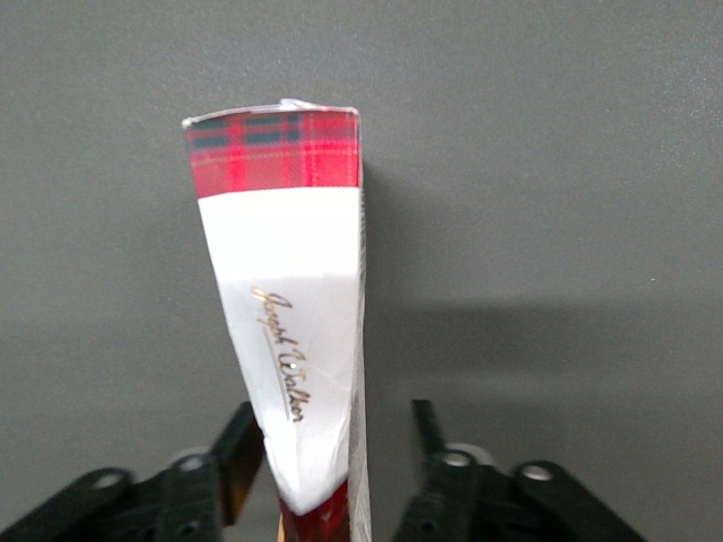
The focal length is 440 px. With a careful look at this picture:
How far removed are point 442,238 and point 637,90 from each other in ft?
0.349

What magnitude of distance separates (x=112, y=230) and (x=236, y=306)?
0.147 m

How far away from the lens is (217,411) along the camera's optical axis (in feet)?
0.715

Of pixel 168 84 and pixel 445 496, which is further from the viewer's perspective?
pixel 168 84

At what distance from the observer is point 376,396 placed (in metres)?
0.214

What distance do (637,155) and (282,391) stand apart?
190 mm

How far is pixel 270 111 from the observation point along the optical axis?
91mm

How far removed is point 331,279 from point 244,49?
0.490 feet

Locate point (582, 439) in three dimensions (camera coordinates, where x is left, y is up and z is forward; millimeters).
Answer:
(-108, -81, 215)

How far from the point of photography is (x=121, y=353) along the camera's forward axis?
0.214 m

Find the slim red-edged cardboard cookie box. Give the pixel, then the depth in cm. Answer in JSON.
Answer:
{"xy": [288, 316], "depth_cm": 9.2}

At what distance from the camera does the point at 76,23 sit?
192mm

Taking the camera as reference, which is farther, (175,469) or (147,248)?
(147,248)

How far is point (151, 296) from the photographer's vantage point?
0.210m

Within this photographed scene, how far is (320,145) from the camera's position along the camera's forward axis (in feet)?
0.301

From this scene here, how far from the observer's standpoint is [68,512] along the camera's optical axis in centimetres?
9.4

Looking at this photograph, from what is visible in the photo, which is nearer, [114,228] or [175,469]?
[175,469]

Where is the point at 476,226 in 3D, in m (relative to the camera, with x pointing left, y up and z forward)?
(-0.051, 0.023, 0.201)
